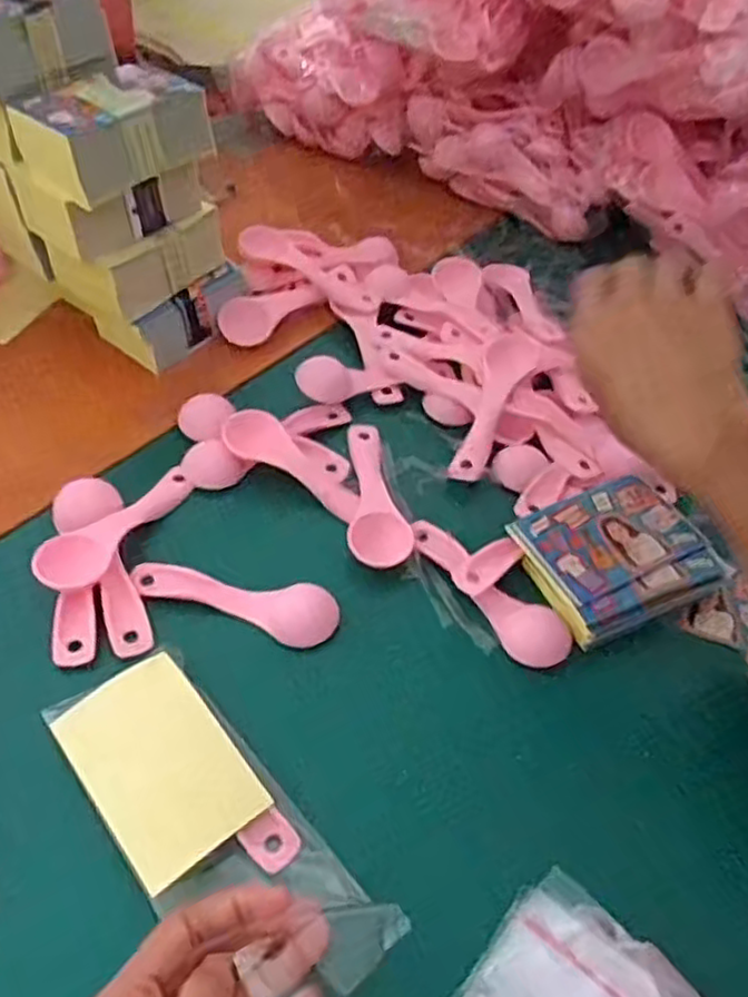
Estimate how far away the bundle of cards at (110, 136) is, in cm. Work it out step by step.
Edges: (21, 159), (204, 94)
Physical size parallel to the image plane ≈ 11.3 cm
Apparent size = √((204 − 21)² + (159 − 94)²) = 194 px
Focal length ≈ 770 px
Depth = focal length × physical size ÷ apparent size = 770 × 11.3 ÷ 194 = 44.9 cm
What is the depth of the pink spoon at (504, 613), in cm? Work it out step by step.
Edges: (421, 520), (548, 668)
Physical size parallel to the image plane ≈ 10.8 cm
Apparent size = √((548 − 421)² + (668 − 520)²) = 195 px
Depth = focal length × physical size ÷ apparent size = 770 × 10.8 ÷ 195 = 42.6 cm
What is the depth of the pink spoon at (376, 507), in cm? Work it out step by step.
Edges: (351, 426), (394, 568)
Physical size parallel to the image plane ≈ 8.9 cm
Apparent size = √((394 − 351)² + (568 − 426)²) = 148 px
Depth = focal length × physical size ÷ apparent size = 770 × 8.9 ÷ 148 = 46.3 cm
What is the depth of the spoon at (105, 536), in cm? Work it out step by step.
Edges: (34, 576), (193, 486)
Physical size parallel to the image plane ≈ 10.1 cm
Apparent size = √((193 − 34)² + (576 − 486)²) = 183 px
Depth = focal length × physical size ÷ apparent size = 770 × 10.1 ÷ 183 = 42.5 cm
